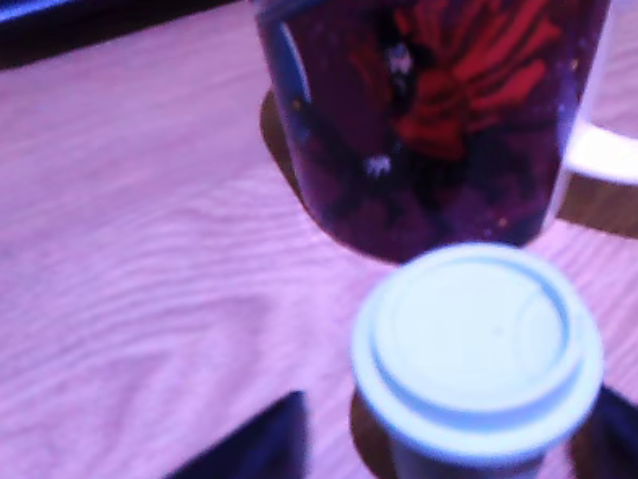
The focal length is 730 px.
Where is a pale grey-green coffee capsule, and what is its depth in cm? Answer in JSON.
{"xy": [476, 388], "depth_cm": 9.7}
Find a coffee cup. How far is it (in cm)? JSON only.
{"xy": [443, 93], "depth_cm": 13.1}
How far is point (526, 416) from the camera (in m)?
0.096
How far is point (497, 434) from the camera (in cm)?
9.6
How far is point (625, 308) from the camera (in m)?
0.162
